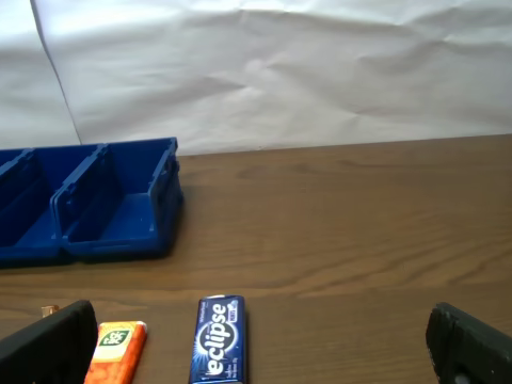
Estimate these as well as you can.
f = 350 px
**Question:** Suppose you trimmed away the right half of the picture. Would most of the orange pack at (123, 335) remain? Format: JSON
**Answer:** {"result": "yes"}

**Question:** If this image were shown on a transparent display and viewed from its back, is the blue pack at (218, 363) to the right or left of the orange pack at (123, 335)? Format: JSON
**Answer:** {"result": "left"}

